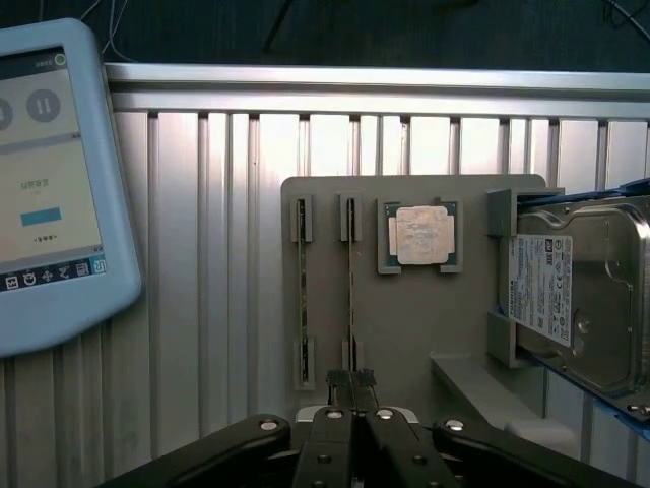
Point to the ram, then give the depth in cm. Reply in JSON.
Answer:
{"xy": [349, 275], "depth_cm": 30.7}

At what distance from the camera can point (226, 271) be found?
1.050 ft

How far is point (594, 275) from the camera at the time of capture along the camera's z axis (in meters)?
0.200

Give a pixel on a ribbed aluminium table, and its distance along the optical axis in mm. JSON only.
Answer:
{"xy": [202, 253], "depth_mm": 319}

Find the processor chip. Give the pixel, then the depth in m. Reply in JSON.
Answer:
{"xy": [421, 236], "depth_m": 0.299}

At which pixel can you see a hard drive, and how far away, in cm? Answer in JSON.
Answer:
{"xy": [579, 294], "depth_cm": 21.1}

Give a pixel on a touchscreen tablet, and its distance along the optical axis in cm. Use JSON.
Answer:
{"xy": [51, 183], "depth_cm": 28.5}

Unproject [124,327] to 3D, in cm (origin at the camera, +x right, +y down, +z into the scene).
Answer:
(-16.1, 6.4, 32.1)

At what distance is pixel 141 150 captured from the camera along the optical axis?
31.5 centimetres

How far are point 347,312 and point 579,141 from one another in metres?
0.231

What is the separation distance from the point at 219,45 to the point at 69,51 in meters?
0.945

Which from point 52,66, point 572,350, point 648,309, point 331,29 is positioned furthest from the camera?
point 331,29

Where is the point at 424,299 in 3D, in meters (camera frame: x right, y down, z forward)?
(0.079, 0.040, 0.315)

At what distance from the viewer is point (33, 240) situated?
0.286m

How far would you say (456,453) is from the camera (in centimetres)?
9.5

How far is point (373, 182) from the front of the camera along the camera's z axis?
1.022 feet

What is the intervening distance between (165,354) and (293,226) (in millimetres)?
149

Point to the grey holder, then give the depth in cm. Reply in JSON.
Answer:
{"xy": [406, 336], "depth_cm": 31.7}

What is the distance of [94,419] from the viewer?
326 mm

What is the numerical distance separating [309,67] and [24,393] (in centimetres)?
35.2

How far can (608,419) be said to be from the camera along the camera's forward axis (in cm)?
33.1

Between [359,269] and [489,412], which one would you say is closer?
[489,412]

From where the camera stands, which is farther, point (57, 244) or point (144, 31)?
point (144, 31)
